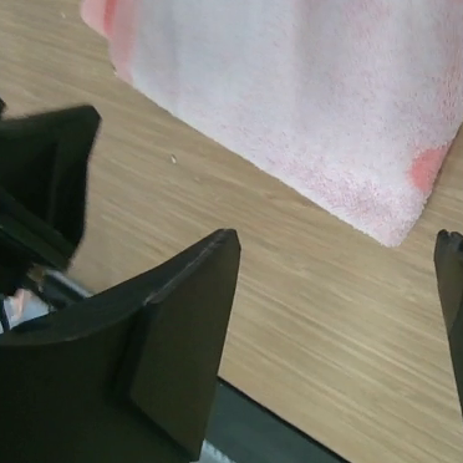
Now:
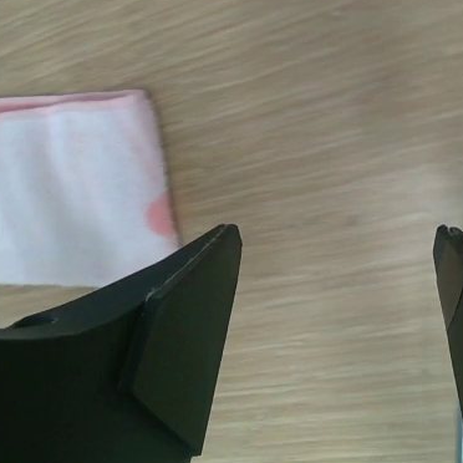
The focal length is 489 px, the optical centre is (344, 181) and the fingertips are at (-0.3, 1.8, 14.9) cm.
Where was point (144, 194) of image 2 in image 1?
[426, 133]
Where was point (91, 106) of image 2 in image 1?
out of view
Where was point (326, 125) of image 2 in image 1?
out of view
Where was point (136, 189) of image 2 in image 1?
[418, 122]
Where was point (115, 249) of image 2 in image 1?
[347, 168]
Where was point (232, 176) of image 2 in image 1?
out of view
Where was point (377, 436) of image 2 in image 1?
out of view
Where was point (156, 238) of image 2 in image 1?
[408, 189]
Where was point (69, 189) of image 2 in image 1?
[323, 73]
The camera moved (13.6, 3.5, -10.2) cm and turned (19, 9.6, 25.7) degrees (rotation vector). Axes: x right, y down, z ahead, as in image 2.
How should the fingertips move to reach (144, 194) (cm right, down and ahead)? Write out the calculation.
Match in image 1: (426, 133)
Lens distortion: small
With the camera's turn undone = (426, 133) rotated by (-19, -9.6, -25.7) degrees = (353, 279)
Disparity in x = 353 - 144 = 209 px
Pixels from centre = 353 - 344 = 9 px
Depth = (focal length * move right - pixels from centre * move ahead) / disparity = (489 * 13.6 - 9 * (-10.2)) / 209 = (6650.4 - (-91.8)) / 209 = 6742.2 / 209 = 32.3 cm
Right of the camera = (x - centre x) * depth / focal length = (144 - 344) * 32.3 / 489 = -13.2 cm
Down from the camera = (y - centre y) * depth / focal length = (194 - 181) * 32.3 / 489 = 0.9 cm
From the fingertips = (right, down, depth) - fingertips = (-13.2, 0.9, 32.3) - (-0.3, 1.8, 14.9) = (-12.9, -0.9, 17.4) cm
Between the fingers? no
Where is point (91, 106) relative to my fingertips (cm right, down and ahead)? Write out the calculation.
Match in image 1: out of view, so can't triangulate
Estimated depth ~ 31.2 cm
Right of the camera ~ -16.3 cm
Down from the camera ~ -4.8 cm
From the fingertips = (right, down, depth) - fingertips = (-16.3, -4.8, 31.2) - (-0.3, 1.8, 14.9) = (-16.0, -6.6, 16.3) cm
Between the fingers? no
